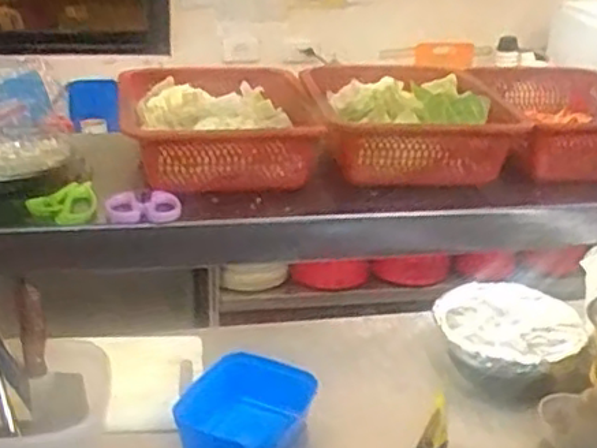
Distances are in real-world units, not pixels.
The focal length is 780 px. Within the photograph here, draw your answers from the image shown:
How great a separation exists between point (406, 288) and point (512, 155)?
152.8 cm

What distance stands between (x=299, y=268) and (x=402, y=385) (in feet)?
3.20

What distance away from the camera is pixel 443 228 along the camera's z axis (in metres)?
0.82

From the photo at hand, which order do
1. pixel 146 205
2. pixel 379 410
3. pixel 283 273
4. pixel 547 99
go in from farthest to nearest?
pixel 283 273, pixel 379 410, pixel 547 99, pixel 146 205

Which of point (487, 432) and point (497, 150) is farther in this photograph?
point (487, 432)

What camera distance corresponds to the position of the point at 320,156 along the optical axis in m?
0.81

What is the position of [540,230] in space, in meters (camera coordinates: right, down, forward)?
(0.260, 0.007, 0.849)

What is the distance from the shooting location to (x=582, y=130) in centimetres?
85.0

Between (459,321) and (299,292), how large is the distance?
0.97 m

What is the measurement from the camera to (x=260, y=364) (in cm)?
115.6

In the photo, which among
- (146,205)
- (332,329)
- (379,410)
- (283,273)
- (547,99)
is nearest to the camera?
(146,205)

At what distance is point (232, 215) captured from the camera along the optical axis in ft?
2.57

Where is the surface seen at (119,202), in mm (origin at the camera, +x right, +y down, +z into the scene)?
(-179, -21, 775)

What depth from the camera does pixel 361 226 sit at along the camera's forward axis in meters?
0.81

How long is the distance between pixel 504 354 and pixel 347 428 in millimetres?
301

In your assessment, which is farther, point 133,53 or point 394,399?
point 133,53

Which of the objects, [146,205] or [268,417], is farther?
[268,417]

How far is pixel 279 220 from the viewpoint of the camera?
0.78m

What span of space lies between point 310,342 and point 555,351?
411 millimetres

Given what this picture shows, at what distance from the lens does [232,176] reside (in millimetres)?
828

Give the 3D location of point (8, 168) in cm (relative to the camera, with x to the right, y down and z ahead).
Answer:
(-28.8, -5.5, 76.8)

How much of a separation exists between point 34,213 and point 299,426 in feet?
1.83

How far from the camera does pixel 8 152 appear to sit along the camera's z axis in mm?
786
